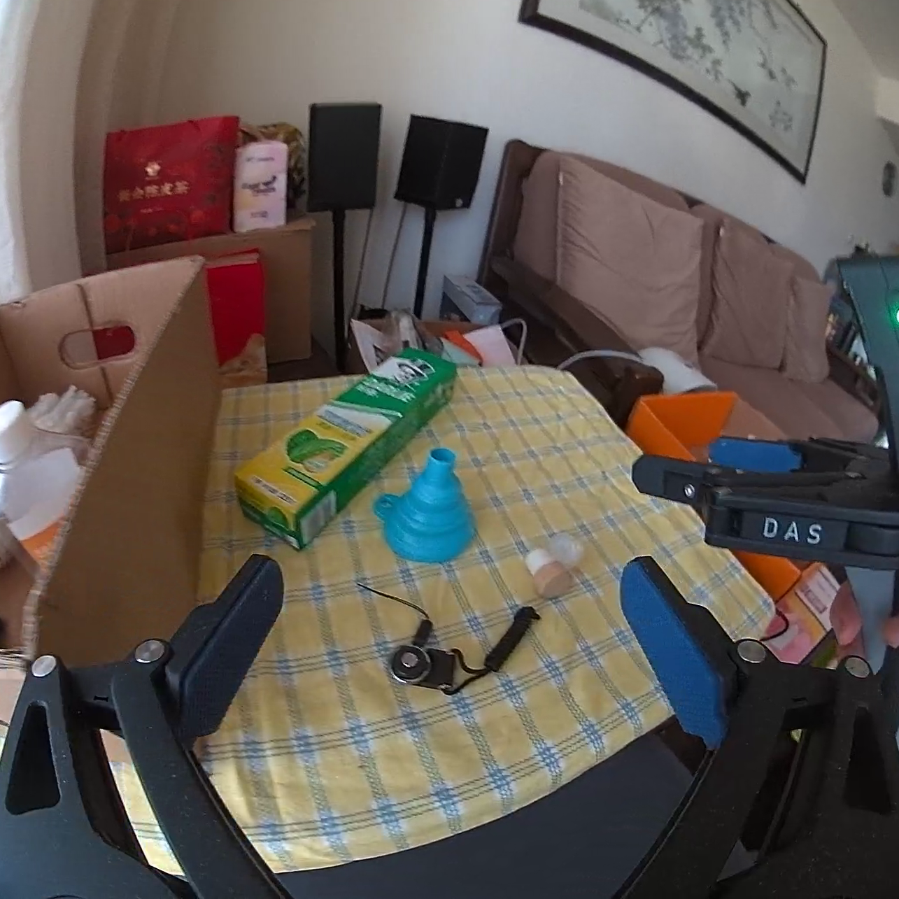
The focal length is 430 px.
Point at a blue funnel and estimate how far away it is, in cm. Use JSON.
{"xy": [429, 525], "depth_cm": 27.3}
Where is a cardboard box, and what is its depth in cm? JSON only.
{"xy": [119, 584], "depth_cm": 12.2}
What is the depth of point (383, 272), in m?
1.085
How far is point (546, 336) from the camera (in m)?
0.833
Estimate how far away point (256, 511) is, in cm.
26.3
